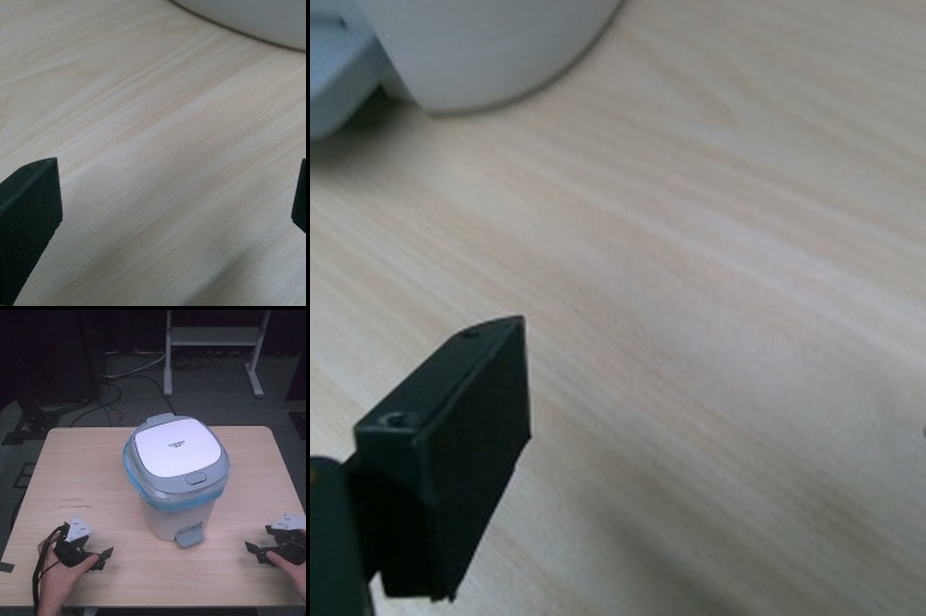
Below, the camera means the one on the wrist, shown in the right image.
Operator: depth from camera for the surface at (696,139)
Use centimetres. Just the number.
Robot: 17.2
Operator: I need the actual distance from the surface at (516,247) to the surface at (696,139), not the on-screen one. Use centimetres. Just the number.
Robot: 6.5
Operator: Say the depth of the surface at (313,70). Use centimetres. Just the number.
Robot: 16.3
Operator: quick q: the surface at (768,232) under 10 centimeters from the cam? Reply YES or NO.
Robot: NO
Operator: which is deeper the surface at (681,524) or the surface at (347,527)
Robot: surface at (681,524)
